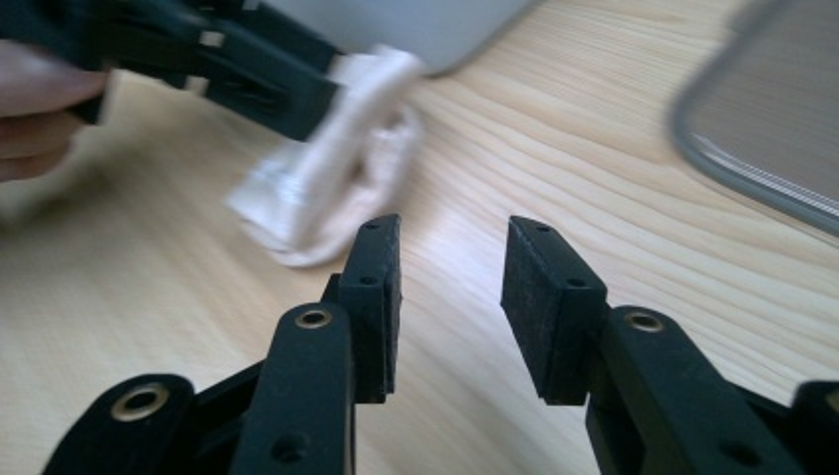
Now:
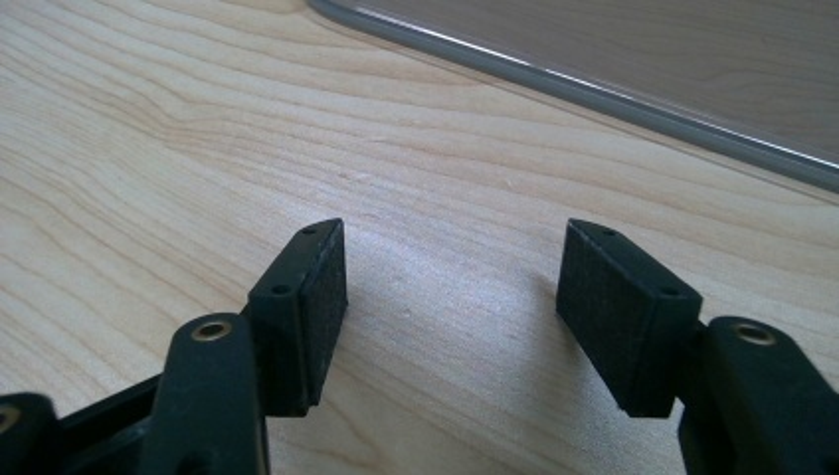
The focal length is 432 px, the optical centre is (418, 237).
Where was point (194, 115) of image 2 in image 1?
[596, 263]
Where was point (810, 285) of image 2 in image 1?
out of view
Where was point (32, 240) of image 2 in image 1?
[479, 363]
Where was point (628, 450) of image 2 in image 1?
out of view
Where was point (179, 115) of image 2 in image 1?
hidden
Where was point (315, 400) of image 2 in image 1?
on the gripper
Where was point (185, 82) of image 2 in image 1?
[579, 225]
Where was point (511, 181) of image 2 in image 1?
out of view
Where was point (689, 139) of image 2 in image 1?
out of view
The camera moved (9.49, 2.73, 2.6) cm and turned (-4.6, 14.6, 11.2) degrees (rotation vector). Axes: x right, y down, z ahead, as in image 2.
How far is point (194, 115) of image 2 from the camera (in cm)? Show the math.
Same point in image 1: (596, 263)
Lens distortion: small
Corrected for the turn = (596, 263) rotated by (4.6, -14.6, -11.2) degrees = (476, 205)
Shift in x = 476 - 194 = 282 px
Pixels from centre = 476 - 418 = 58 px
Depth = (focal length · move right - pixels from centre · move ahead) / shift = (432 · 9.49 - 58 · 2.6) / 282 = (4099.68 - 150.8) / 282 = 3948.88 / 282 = 14.0 cm
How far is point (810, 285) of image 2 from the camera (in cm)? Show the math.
Same point in image 1: out of view, so can't triangulate
Estimated depth ≈ 10.8 cm
